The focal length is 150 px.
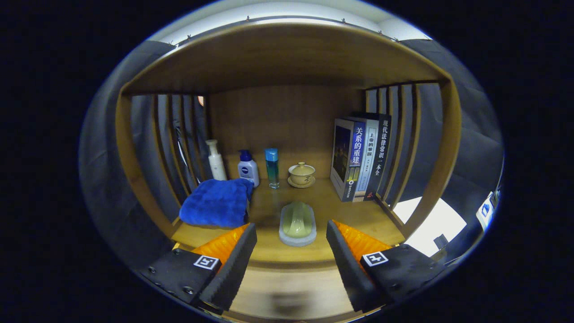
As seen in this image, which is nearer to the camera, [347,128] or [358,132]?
[358,132]

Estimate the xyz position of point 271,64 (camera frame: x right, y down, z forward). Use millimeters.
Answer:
(-39, -232, 217)

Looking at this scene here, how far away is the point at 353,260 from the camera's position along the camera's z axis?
6.9cm

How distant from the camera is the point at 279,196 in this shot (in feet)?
1.446

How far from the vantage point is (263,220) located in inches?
13.03

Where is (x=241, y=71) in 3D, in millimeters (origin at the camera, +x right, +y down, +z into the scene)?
(-108, -238, 235)

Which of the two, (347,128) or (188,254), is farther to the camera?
(347,128)

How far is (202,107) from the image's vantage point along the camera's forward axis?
0.386 m

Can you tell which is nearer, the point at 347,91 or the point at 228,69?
the point at 228,69

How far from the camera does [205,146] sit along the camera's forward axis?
429 mm

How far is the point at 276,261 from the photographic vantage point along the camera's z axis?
0.714ft

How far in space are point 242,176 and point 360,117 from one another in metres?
0.413

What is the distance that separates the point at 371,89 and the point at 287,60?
0.305 meters

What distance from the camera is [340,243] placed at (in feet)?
0.313

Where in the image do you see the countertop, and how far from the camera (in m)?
(332, 204), 0.388 m

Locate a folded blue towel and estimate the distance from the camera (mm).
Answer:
(217,202), 303 mm

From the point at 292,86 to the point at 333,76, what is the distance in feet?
0.535

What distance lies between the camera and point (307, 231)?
261 millimetres

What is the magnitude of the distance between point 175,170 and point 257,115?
319 millimetres

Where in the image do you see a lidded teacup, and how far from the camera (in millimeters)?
(301, 174), 441 millimeters
